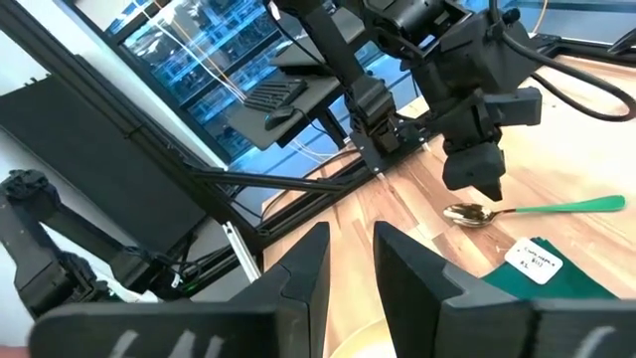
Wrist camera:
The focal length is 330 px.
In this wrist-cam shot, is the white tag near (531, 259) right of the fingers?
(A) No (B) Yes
B
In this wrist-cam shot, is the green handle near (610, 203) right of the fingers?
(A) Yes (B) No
A
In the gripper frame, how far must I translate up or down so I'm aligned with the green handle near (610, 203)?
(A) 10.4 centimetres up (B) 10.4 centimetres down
B
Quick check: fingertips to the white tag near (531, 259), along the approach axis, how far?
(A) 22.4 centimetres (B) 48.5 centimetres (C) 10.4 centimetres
A
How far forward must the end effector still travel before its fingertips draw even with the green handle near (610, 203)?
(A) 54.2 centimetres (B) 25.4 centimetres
B
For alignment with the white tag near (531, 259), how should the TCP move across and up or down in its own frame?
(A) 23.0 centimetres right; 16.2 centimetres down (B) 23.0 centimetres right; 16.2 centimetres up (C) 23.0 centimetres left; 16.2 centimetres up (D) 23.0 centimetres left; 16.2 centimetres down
A
